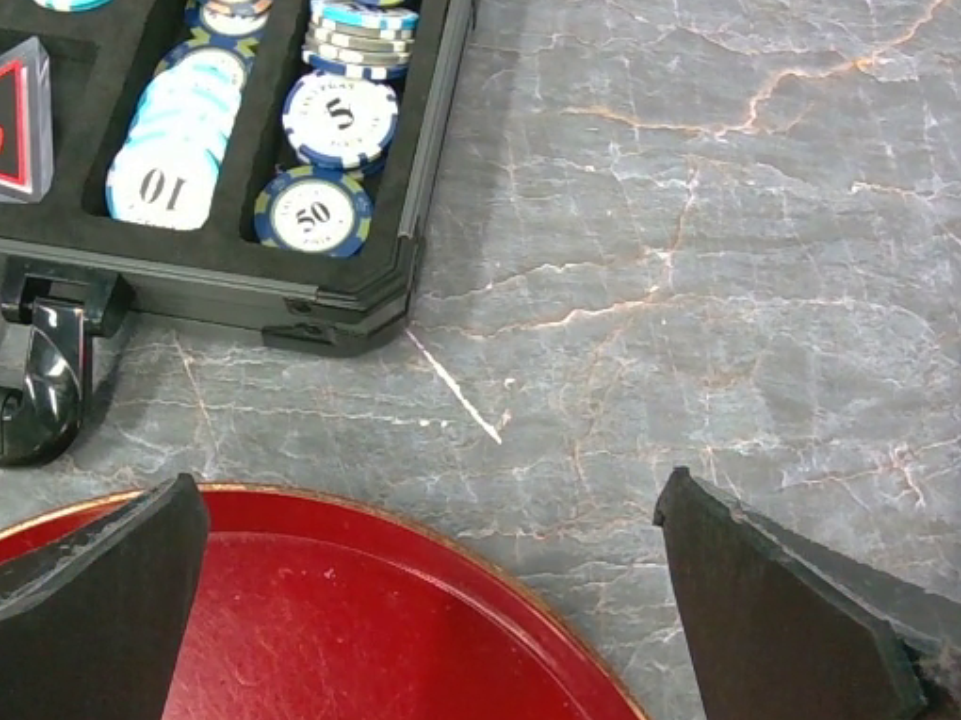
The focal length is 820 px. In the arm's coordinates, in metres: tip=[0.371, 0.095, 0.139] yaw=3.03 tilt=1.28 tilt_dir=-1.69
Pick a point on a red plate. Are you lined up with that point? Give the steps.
Red plate: pixel (402, 719)
Where the gripper would land if lowered straight down: (421, 600)
Gap right in the picture ≈ -0.006 m
Gap up in the picture ≈ -0.036 m
Picture right, in the arm's axes = (cos(yaw), sin(yaw)) = (cos(3.03), sin(3.03)) = (-0.994, 0.111)
Picture up, in the arm's axes = (-sin(yaw), cos(yaw)) = (-0.111, -0.994)
Move = gap right × picture right + gap up × picture up = -0.006 × (-0.994, 0.111) + (-0.036) × (-0.111, -0.994) = (0.010, 0.035) m
Target = tip + move = (0.371, 0.095) + (0.010, 0.035) = (0.381, 0.130) m
Distance to move = √(0.010² + 0.035²) = 0.036 m
Lined up (within 0.02 m)? 0.036 ≥ 0.02, so no
